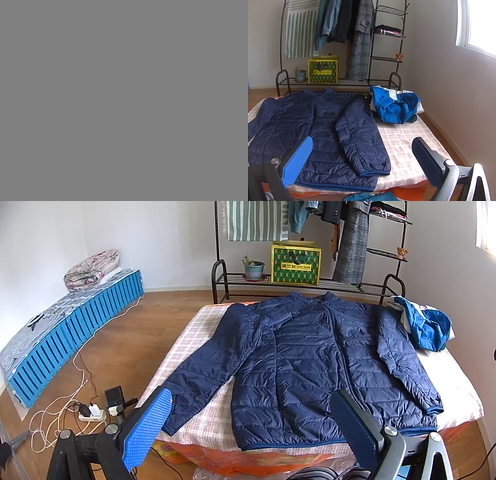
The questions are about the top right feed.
- measured depth of the crumpled blue garment at x=394, y=107: 63.3 cm
- the clothes rack at x=377, y=4 camera depth: 102.1 cm
- more remote of the checked bed at x=407, y=141 and the point at x=379, y=119: the point at x=379, y=119
- estimated 3D distance, the checked bed at x=407, y=141 to the crumpled blue garment at x=394, y=107: 19.4 cm
- distance the clothes rack at x=377, y=4 to the point at x=310, y=80: 112.9 cm
- depth reading for the point at x=447, y=29: 94.5 cm
- lens-to-point at x=310, y=80 distance: 118.6 cm
